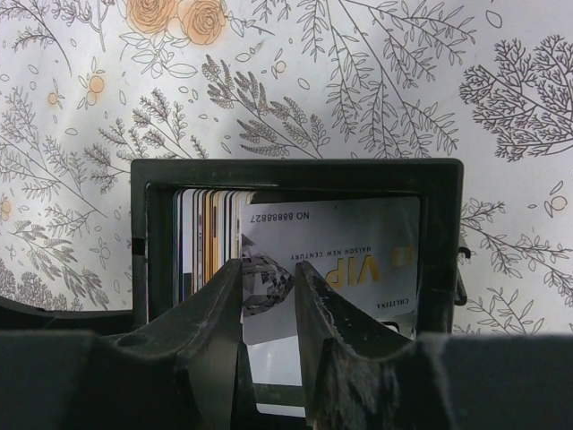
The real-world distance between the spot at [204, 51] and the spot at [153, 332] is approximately 190 millimeters.
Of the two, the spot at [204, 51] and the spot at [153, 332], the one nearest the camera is the spot at [153, 332].
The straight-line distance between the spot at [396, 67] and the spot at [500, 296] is 118 millimeters.
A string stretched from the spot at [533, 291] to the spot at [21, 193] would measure 335 millimeters.
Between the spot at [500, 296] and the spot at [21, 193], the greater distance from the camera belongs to the spot at [21, 193].
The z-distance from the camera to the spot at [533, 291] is 177 millimeters.
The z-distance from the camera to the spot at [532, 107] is 171 millimeters.
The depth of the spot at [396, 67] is 188 millimeters.
